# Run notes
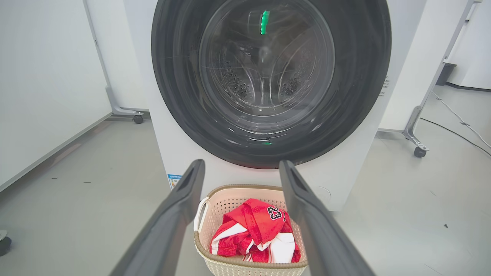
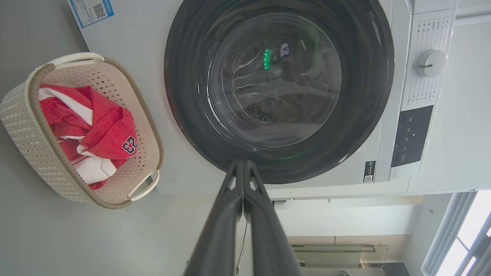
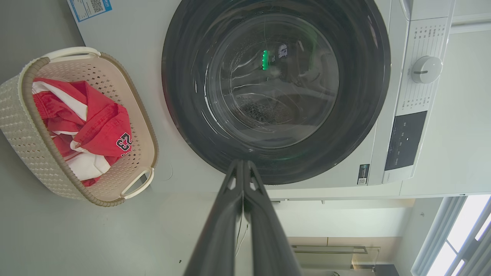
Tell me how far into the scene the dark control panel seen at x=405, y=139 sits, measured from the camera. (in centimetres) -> Around 44.8 centimetres
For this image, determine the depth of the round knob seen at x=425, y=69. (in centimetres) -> Around 36.6 centimetres
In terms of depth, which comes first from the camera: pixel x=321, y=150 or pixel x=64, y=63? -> Pixel x=64, y=63
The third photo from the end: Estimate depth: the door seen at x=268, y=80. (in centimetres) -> Around 47.4 centimetres
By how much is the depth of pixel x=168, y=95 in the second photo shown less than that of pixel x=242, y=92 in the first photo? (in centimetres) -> 6.6 centimetres
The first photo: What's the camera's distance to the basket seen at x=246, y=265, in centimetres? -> Around 38.2 centimetres
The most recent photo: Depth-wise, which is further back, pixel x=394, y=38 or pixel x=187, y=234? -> Pixel x=187, y=234
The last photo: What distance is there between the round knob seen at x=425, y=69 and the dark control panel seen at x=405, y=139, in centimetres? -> Around 16.4 centimetres
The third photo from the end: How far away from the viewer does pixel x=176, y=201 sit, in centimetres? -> Around 7.8 centimetres
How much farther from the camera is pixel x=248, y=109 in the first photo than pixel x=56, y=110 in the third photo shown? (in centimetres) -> 17.5 centimetres
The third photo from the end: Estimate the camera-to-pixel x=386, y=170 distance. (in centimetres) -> Around 91.5 centimetres
